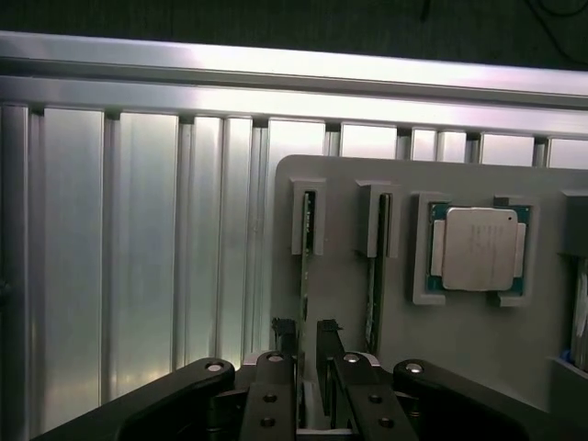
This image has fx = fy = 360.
Check: the ram at (307, 239) nearer than 39 cm to camera? (yes/no)
Yes
What is the Euclidean distance between the ram at (307, 239) and the square silver processor at (478, 248)? Use centimetres.
8.8
I'm trying to tell which is farther from the camera, point (551, 28) or the square silver processor at (478, 248).
point (551, 28)
